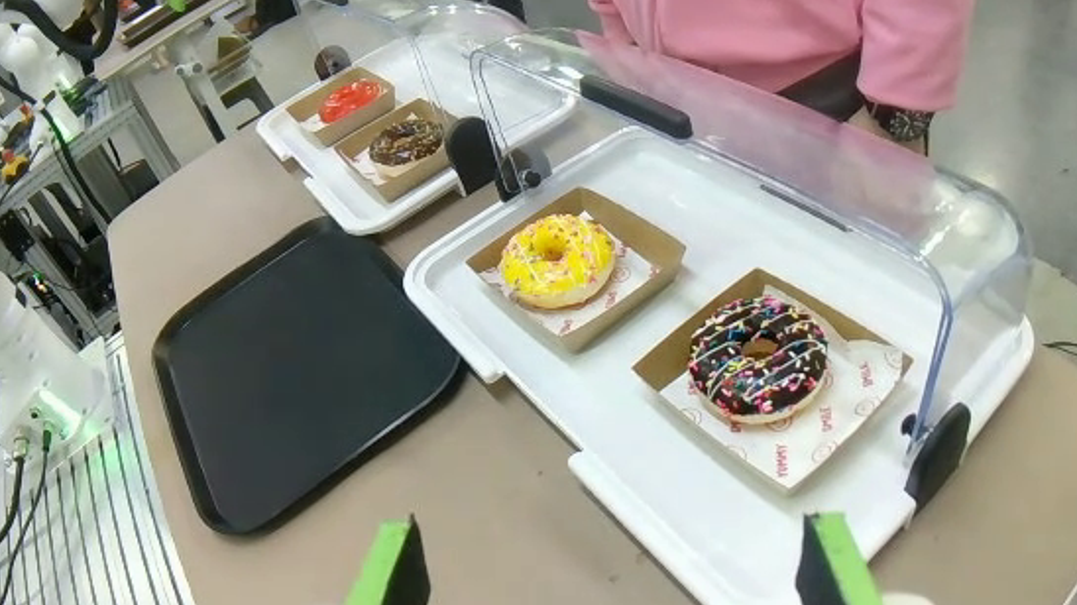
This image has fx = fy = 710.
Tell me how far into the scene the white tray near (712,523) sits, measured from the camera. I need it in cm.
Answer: Its depth is about 40.1 cm.
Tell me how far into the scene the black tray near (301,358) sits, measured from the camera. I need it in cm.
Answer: Its depth is about 61.0 cm.
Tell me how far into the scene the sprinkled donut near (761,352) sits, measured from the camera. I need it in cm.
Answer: Its depth is about 44.5 cm.
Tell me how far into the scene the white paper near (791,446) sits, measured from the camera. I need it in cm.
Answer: Its depth is about 43.2 cm.
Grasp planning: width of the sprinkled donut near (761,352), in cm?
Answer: Probably around 8.8 cm.
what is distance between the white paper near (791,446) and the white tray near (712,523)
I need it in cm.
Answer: Just about 7.5 cm.
